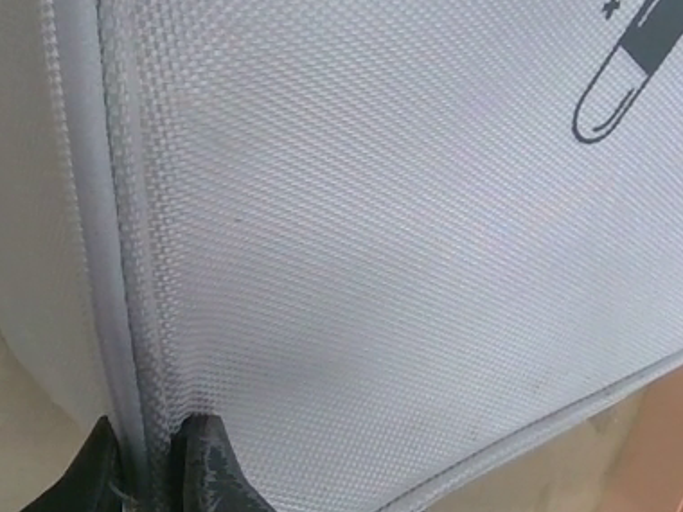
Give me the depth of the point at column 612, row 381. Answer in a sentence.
The camera sees the point at column 612, row 381 at a depth of 23.4 cm.
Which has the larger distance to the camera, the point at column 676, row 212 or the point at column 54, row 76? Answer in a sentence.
Comparing the point at column 54, row 76 and the point at column 676, row 212, the more distant object is the point at column 676, row 212.
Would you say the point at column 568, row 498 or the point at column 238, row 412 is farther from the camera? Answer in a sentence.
Given the point at column 568, row 498 and the point at column 238, row 412, the farther one from the lens is the point at column 568, row 498.
